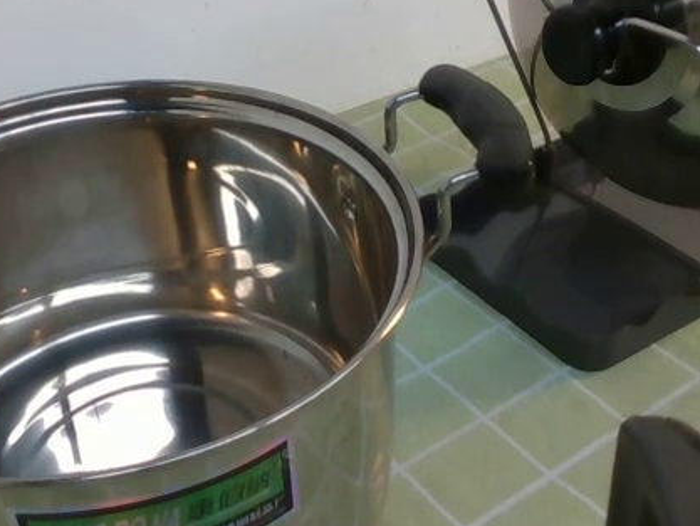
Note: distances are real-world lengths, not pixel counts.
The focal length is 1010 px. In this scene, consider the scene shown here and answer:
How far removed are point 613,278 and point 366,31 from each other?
0.243 meters

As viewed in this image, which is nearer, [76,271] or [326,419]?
[326,419]

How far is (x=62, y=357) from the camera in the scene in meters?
0.507

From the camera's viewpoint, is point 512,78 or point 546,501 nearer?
point 546,501

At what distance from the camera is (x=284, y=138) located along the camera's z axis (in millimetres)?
460

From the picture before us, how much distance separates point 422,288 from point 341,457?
0.226 m

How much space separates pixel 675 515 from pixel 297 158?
37.8 cm

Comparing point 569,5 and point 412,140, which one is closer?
point 569,5

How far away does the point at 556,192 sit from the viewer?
62.6cm

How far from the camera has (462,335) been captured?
0.541 m

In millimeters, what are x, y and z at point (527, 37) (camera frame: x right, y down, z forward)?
(96, -123, 556)

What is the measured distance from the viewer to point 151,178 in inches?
19.28

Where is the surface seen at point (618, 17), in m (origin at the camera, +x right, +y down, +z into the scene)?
(0.124, -0.114, 0.476)

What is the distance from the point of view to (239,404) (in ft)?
1.612

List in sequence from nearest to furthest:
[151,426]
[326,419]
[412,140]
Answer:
[326,419] < [151,426] < [412,140]

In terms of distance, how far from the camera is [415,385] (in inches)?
20.09

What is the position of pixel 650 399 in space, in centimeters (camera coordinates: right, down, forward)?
(14.3, 6.5, 49.7)

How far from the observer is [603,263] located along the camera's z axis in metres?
0.567

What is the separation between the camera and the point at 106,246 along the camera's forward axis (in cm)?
50.5

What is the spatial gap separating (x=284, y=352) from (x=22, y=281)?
0.134 m

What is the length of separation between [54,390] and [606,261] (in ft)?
0.993

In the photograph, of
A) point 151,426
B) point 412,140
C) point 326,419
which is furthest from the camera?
point 412,140

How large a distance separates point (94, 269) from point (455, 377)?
0.190 metres
